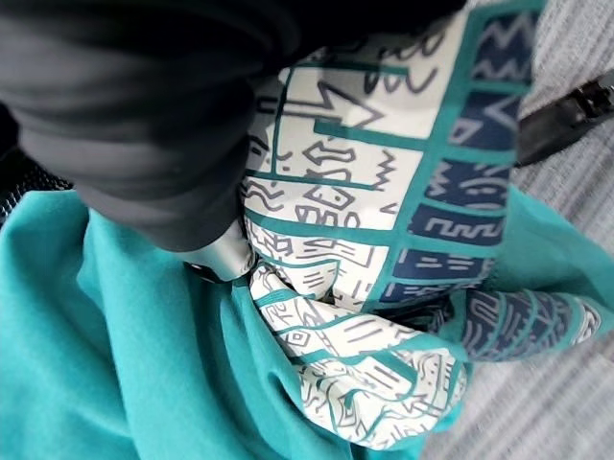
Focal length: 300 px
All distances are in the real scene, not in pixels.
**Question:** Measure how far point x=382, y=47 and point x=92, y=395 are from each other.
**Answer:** 10.3 cm

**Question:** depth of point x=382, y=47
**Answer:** 5.4 cm

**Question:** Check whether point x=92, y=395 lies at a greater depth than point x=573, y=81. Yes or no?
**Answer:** no

